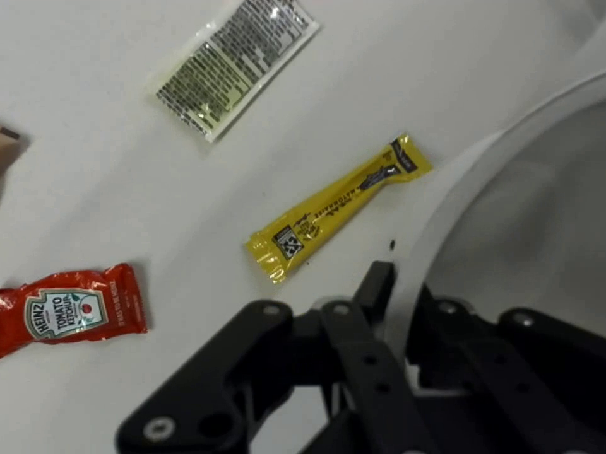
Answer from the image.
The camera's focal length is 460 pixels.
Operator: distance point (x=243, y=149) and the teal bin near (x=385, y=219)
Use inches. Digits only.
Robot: not in the image
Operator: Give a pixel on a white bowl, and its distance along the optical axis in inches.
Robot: (x=605, y=209), 7.3 inches
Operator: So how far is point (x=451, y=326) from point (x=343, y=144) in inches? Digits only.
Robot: 5.8
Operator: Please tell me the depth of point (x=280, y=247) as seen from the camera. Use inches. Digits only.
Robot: 9.8
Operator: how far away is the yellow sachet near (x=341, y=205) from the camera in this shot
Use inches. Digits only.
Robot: 10.0
